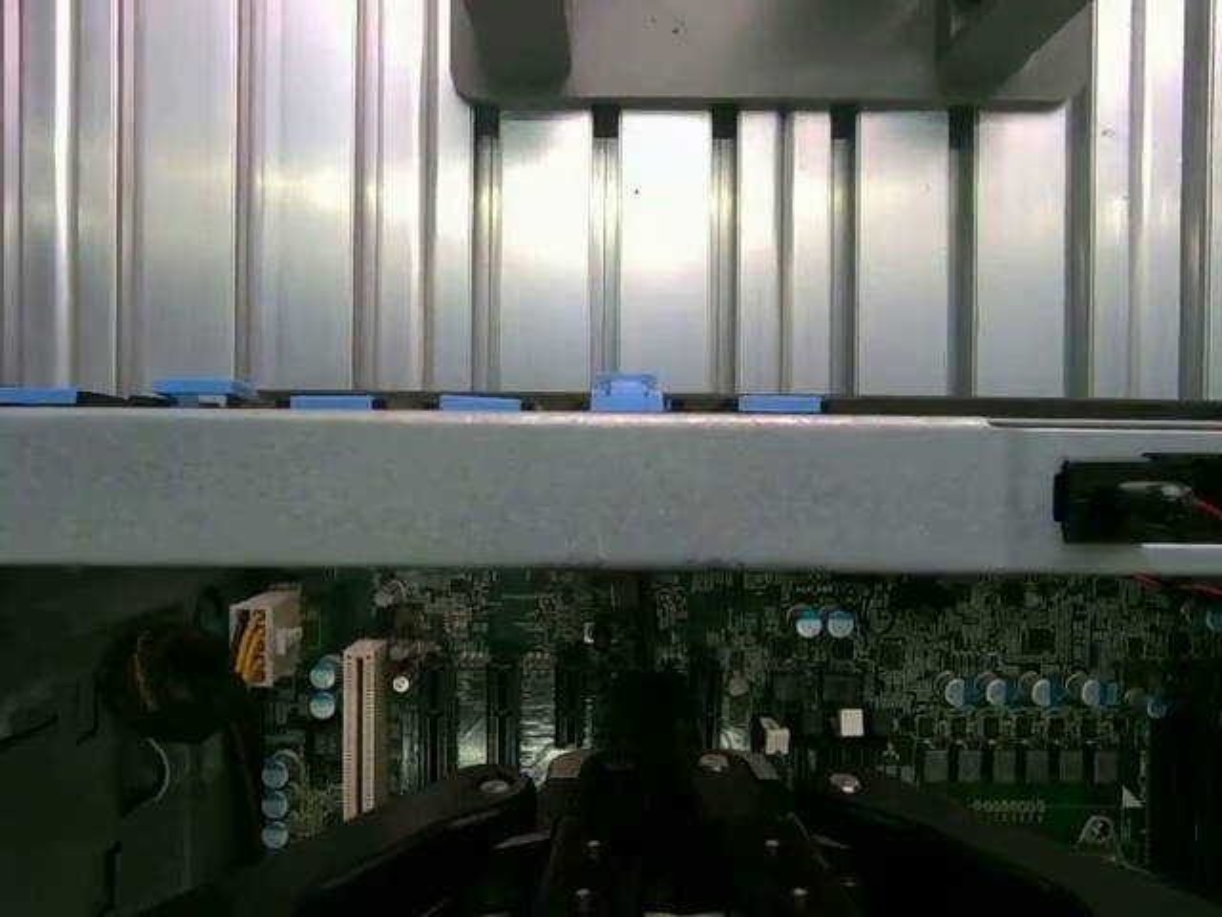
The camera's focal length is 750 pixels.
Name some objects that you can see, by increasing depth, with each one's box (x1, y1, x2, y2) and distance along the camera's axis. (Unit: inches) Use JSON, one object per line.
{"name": "gray metal bracket", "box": [0, 407, 1222, 577], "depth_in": 3.1}
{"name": "green circuit board", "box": [265, 569, 1218, 862], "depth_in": 9.0}
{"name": "gray metal bracket", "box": [451, 0, 1092, 109], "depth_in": 9.7}

